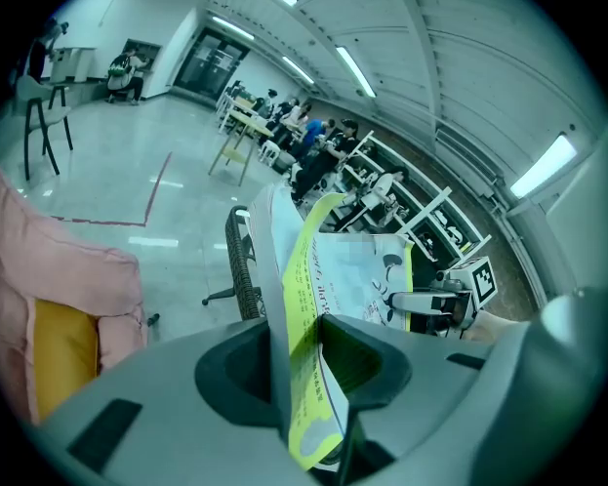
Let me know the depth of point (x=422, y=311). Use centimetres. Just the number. 17.1
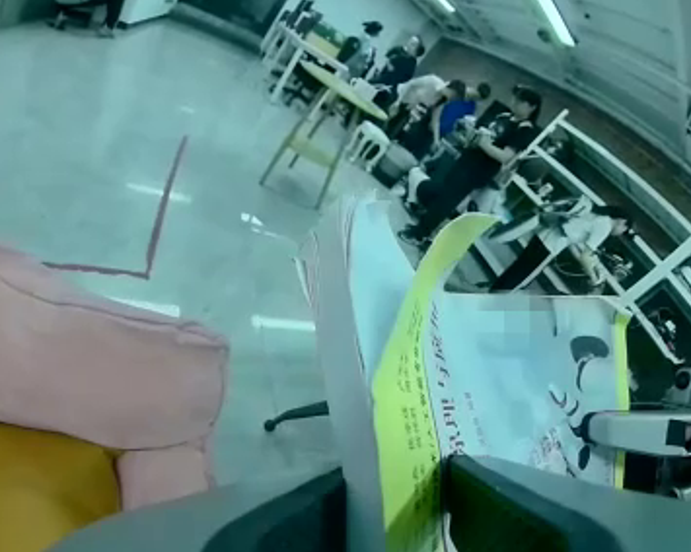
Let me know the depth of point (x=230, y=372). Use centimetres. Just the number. 92.3
